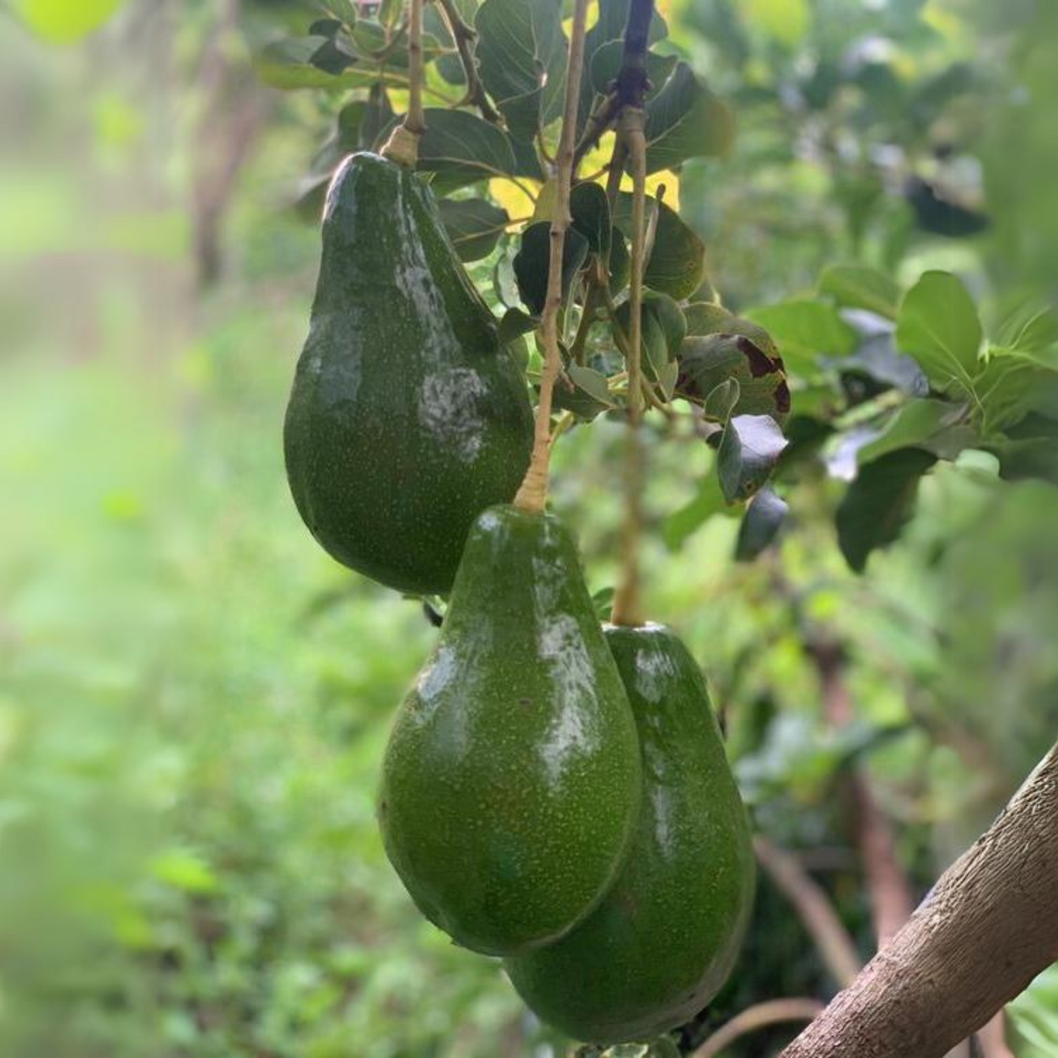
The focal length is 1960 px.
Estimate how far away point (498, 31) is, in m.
0.795
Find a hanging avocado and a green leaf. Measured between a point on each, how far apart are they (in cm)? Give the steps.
Hanging avocado: pixel (512, 747), depth: about 71.3 cm
Green leaf: pixel (940, 330), depth: about 87.4 cm
Offset in the image plane: about 25.3 cm
Depth offset = 87.4 - 71.3 = 16.1 cm
Straight-line distance = sqrt(offset in the image plane^2 + depth offset^2) = sqrt(25.3^2 + 16.1^2) = 30.0 cm
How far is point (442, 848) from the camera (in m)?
0.710
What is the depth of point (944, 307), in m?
0.871
